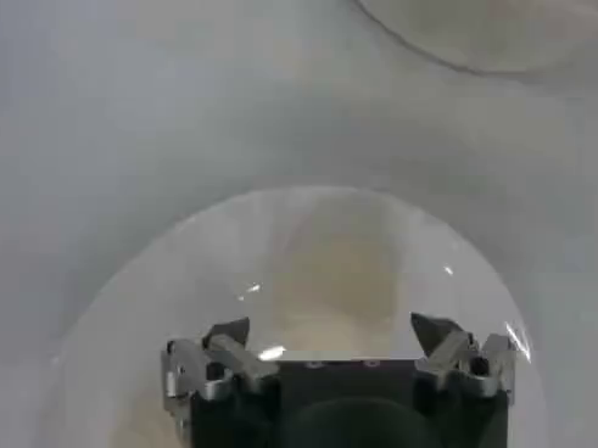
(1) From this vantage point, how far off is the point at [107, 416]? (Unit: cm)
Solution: 21.9 cm
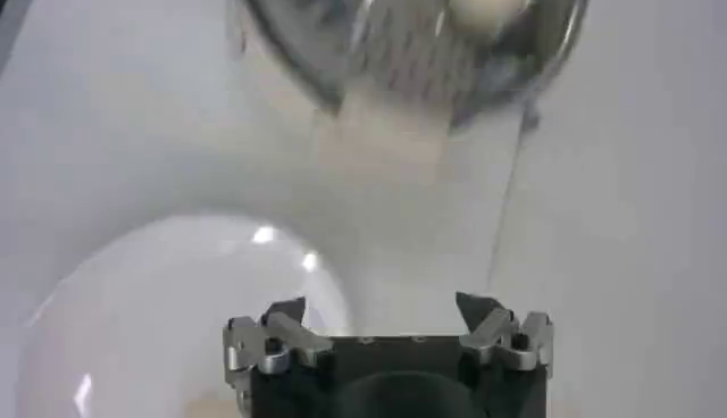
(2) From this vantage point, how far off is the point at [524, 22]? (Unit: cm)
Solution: 34.4 cm
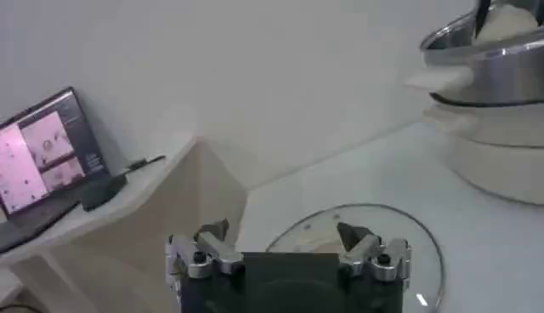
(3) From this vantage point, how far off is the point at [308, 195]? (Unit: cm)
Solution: 63.1 cm
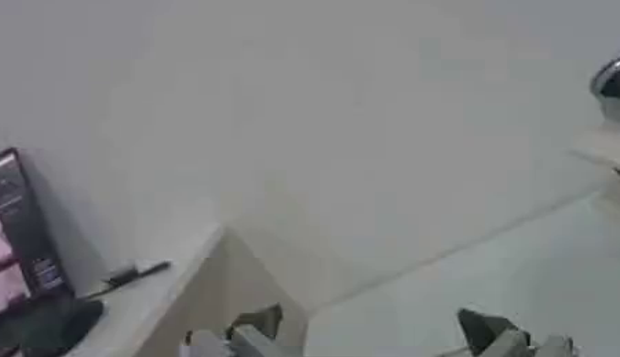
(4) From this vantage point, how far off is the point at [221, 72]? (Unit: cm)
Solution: 67.1 cm
